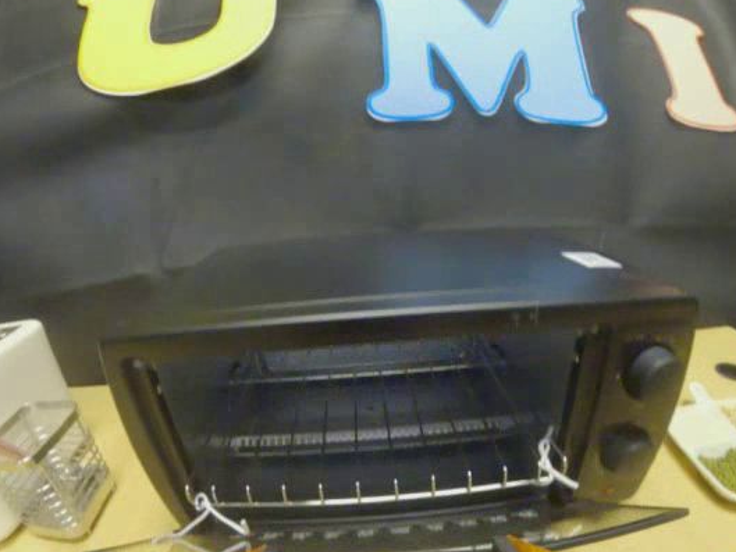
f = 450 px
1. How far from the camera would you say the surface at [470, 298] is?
236 millimetres
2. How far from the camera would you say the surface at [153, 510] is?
307 millimetres
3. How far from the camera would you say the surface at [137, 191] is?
532 millimetres
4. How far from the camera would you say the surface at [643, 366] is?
220 millimetres
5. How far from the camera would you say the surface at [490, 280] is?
272 millimetres
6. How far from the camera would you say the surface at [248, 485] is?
281 millimetres
